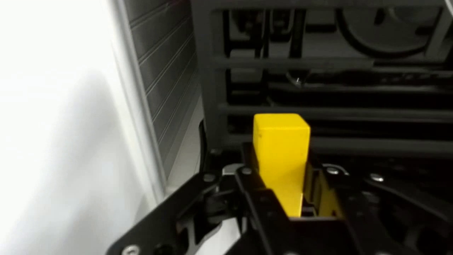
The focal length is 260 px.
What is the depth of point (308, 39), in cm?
23.4
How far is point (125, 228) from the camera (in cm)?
32.5
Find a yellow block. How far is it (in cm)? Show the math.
Location: (280, 129)
Edge pixels: (258, 163), (305, 165)
Size in pixels = sqrt((305 - 258)**2 + (165 - 163)**2) = 47 px
Real size ~ 2.6 cm
Distance = focal length * real size / size in pixels = 260 * 2.6 / 47 = 14.4 cm
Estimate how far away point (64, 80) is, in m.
0.215
